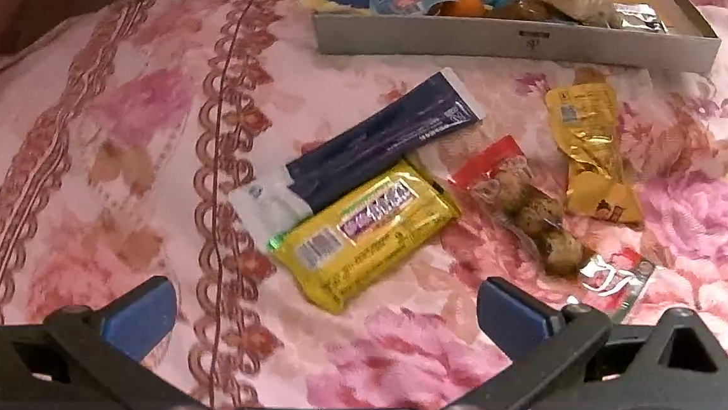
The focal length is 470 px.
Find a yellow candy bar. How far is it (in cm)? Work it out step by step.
Location: (342, 248)
Edges: (340, 199), (393, 266)
Size in the image = √((393 - 340)² + (266 - 199)²) = 85 px
Actual size ≈ 5.0 cm
Depth = focal length · actual size / size in the image = 470 · 5.0 / 85 = 27.6 cm
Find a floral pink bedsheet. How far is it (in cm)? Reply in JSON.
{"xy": [74, 171], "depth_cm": 31.7}
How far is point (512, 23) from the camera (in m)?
0.309
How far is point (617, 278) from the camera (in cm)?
24.8
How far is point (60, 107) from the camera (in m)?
0.374
